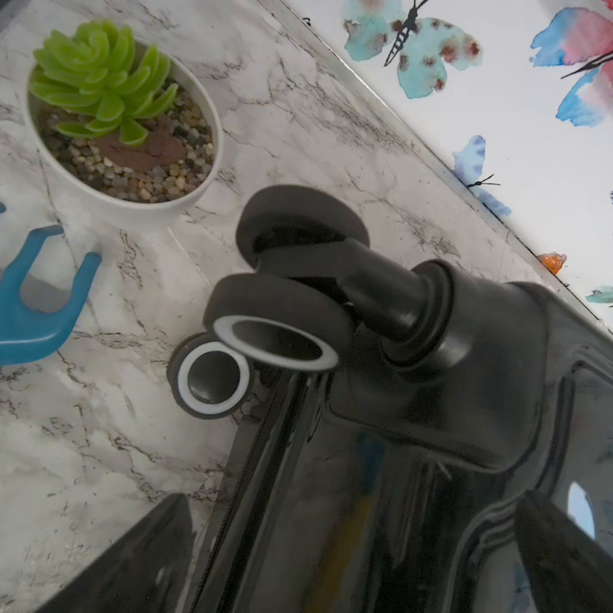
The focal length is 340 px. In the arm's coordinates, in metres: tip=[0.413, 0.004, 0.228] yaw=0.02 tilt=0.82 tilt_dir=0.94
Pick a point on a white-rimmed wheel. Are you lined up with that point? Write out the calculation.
White-rimmed wheel: pixel (208, 373)
Where the gripper would land if it went straight down: (206, 418)
Gap right in the image ≈ -0.001 m
Gap up in the image ≈ 0.031 m
Image right, in the arm's axes = (cos(yaw), sin(yaw)) = (cos(0.02), sin(0.02)) = (1.000, 0.020)
Image up, in the arm's axes = (-sin(yaw), cos(yaw)) = (-0.020, 1.000)
Move = gap right · image right + gap up · image up = -0.001 · (1.000, 0.020) + 0.031 · (-0.020, 1.000) = (-0.002, 0.031) m
New position = tip + move = (0.413, 0.004) + (-0.002, 0.031) = (0.411, 0.035) m
Distance to move = √((-0.002)² + 0.031²) = 0.031 m
Lined up (within 0.02 m)? 0.031 ≥ 0.02, so no
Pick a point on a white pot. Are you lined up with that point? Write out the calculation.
White pot: pixel (143, 213)
Where the gripper would land if it went straight down: (206, 418)
Gap right in the image ≈ -0.052 m
Gap up in the image ≈ 0.116 m
Image right, in the arm's axes = (cos(yaw), sin(yaw)) = (cos(0.02), sin(0.02)) = (1.000, 0.020)
Image up, in the arm's axes = (-sin(yaw), cos(yaw)) = (-0.020, 1.000)
Move = gap right · image right + gap up · image up = -0.052 · (1.000, 0.020) + 0.116 · (-0.020, 1.000) = (-0.054, 0.115) m
New position = tip + move = (0.413, 0.004) + (-0.054, 0.115) = (0.359, 0.119) m
Distance to move = √((-0.054)² + 0.115²) = 0.127 m
Lined up (within 0.02 m)? 0.127 ≥ 0.02, so no
